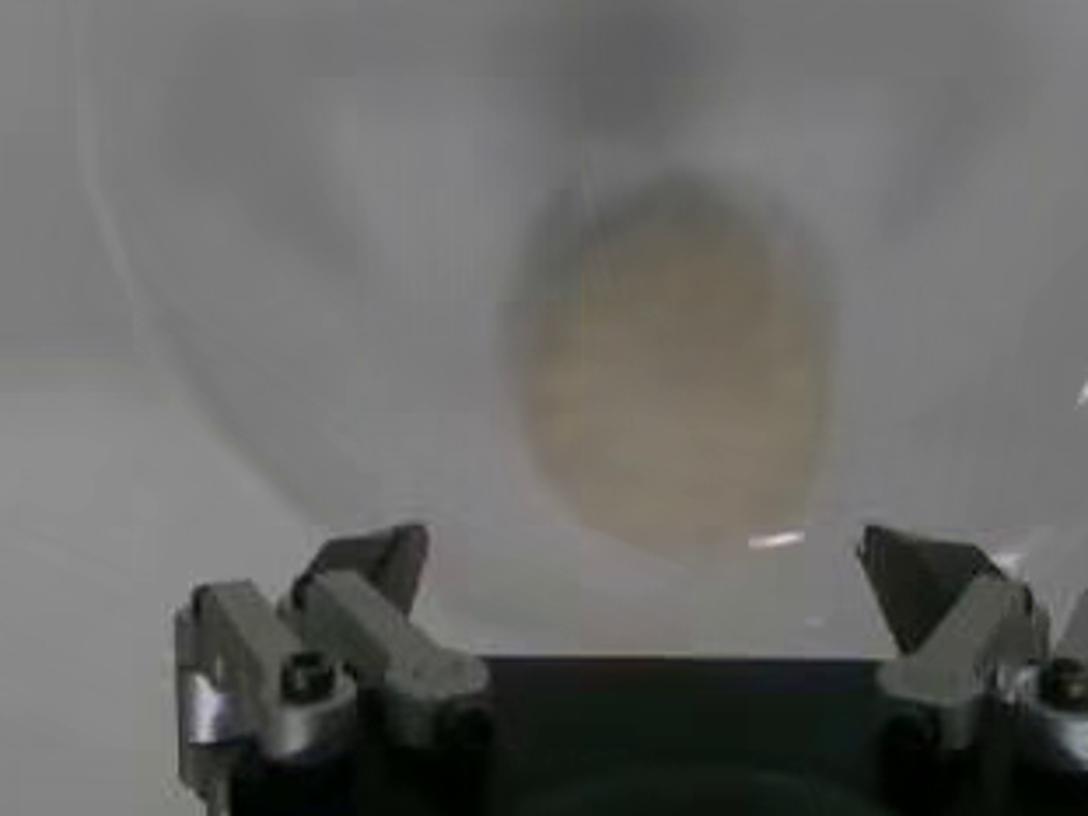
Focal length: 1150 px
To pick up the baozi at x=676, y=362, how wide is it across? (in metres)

0.086 metres.

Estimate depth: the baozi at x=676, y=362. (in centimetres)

31.4 centimetres.

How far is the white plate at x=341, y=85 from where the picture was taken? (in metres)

0.300 metres.

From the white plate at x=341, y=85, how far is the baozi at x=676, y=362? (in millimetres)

116 millimetres.

